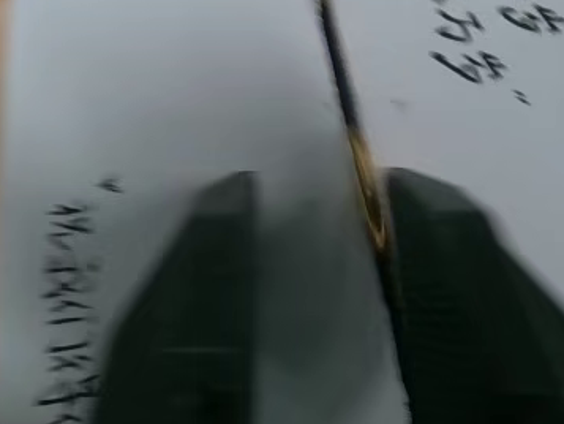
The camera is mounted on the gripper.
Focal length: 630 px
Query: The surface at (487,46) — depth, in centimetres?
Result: 12.0
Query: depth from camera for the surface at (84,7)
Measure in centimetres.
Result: 11.2
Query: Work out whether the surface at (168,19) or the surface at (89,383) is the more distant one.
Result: surface at (168,19)
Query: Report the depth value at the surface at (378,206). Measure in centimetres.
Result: 10.2
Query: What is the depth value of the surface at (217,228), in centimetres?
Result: 9.1
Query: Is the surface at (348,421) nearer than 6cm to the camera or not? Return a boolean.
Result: false
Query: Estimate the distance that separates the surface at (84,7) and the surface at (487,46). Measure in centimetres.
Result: 7.7
